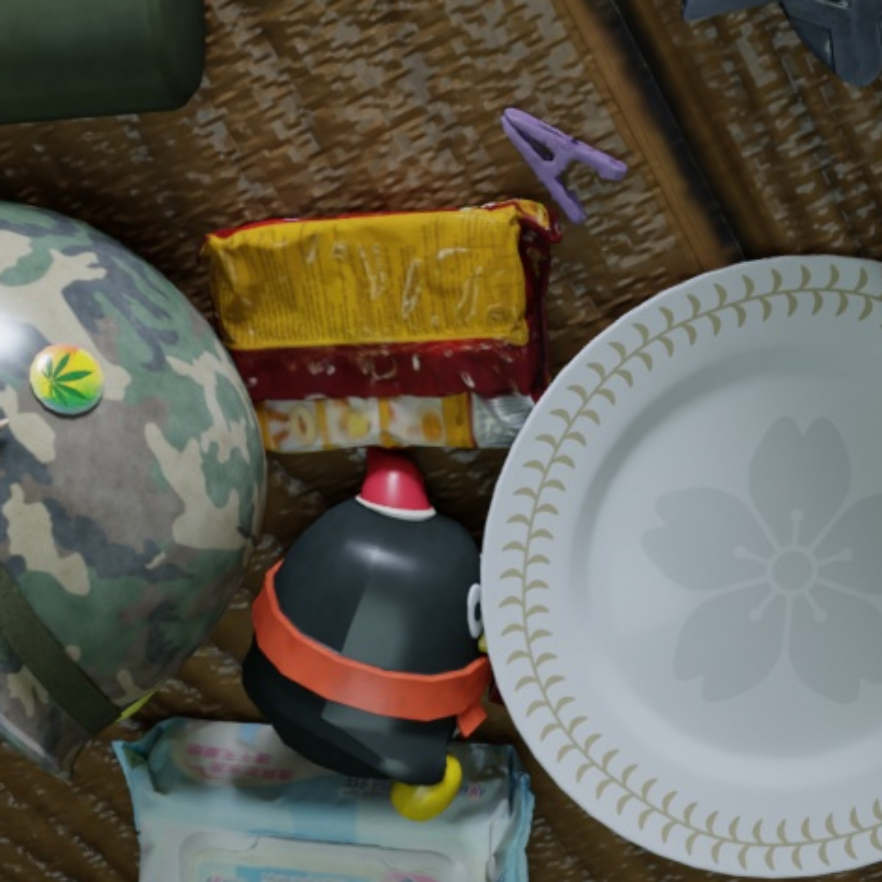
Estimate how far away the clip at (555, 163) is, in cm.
62.8
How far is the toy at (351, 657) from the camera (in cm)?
66.6
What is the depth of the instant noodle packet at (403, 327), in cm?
64.6
